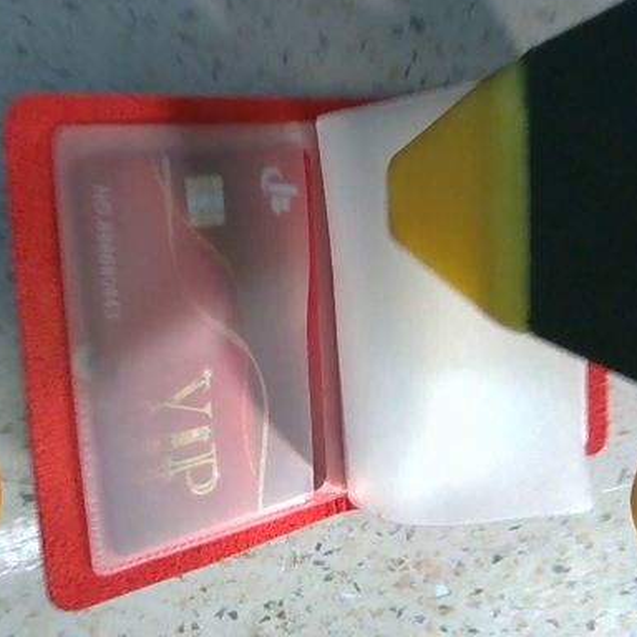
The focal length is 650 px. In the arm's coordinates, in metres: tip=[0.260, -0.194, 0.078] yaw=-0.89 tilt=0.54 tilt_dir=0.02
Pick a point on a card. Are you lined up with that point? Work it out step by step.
Card: at (188, 339)
Where the gripper would land: (228, 375)
Gap right in the image ≈ -0.009 m
Gap up in the image ≈ 0.010 m
Image right, in the arm's axes = (cos(yaw), sin(yaw)) = (cos(-0.89), sin(-0.89)) = (0.629, -0.777)
Image up, in the arm's axes = (-sin(yaw), cos(yaw)) = (0.777, 0.629)
Move = gap right · image right + gap up · image up = -0.009 · (0.629, -0.777) + 0.010 · (0.777, 0.629) = (0.002, 0.013) m
New position = tip + move = (0.260, -0.194) + (0.002, 0.013) = (0.262, -0.181) m
Length of the move = √(0.002² + 0.013²) = 0.013 m
Lined up (within 0.02 m)? 0.013 < 0.02, so yes
